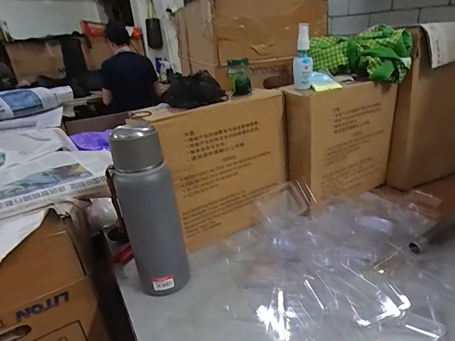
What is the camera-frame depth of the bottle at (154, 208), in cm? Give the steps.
Edge pixels: (123, 125), (171, 293)
Physical span across the line of sight ≈ 27.3 cm
Span in pixels = √((171 − 123)² + (293 − 125)²) = 175 px
Focal length ≈ 320 px
Depth = focal length × physical span ÷ span in pixels = 320 × 27.3 ÷ 175 = 49.9 cm
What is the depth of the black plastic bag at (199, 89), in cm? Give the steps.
Edge pixels: (162, 95), (227, 95)
Physical span across the line of sight ≈ 11.6 cm
Span in pixels = 227 − 162 = 65 px
Depth = focal length × physical span ÷ span in pixels = 320 × 11.6 ÷ 65 = 57.1 cm
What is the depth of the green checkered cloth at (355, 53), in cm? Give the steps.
Edge pixels: (310, 46), (411, 57)
Physical span across the line of sight ≈ 22.4 cm
Span in pixels = √((411 − 310)² + (57 − 46)²) = 102 px
Depth = focal length × physical span ÷ span in pixels = 320 × 22.4 ÷ 102 = 70.3 cm
